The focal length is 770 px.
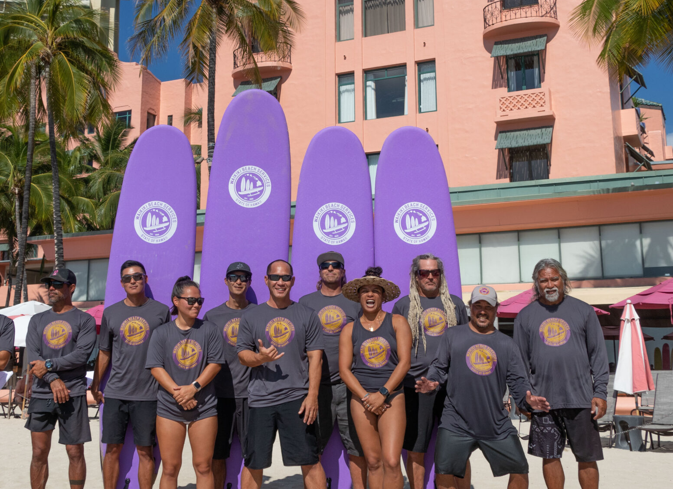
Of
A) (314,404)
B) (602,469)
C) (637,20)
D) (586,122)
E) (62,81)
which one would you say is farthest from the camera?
(586,122)

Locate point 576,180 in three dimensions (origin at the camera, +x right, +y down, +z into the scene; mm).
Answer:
(6400, -1750, 21001)

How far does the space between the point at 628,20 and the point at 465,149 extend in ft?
30.3

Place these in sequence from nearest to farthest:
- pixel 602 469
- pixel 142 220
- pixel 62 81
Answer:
pixel 142 220
pixel 602 469
pixel 62 81

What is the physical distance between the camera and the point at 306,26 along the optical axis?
2762 centimetres

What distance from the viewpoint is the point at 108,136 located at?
116 ft

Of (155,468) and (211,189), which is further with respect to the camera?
(211,189)

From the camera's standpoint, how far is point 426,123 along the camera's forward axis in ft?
85.6

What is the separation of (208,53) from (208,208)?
16.4 metres

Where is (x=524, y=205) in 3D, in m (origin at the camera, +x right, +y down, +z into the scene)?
(5.04, -1.08, 21.07)

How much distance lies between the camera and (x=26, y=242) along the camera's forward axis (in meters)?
26.6

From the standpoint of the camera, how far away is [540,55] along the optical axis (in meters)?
24.8

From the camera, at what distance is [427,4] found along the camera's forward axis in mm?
26489

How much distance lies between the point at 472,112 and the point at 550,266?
2069cm

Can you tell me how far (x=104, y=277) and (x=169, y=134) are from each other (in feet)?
66.9

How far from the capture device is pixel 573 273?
20756 millimetres

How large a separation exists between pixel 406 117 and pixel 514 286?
7857 millimetres

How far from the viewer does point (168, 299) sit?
6.63 meters

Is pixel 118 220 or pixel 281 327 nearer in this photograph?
pixel 281 327

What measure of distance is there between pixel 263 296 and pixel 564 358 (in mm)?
2426

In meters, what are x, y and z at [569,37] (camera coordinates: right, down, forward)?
(7.24, -6.48, 24.16)

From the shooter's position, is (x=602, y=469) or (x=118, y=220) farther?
(x=602, y=469)

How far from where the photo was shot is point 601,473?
26.5 ft
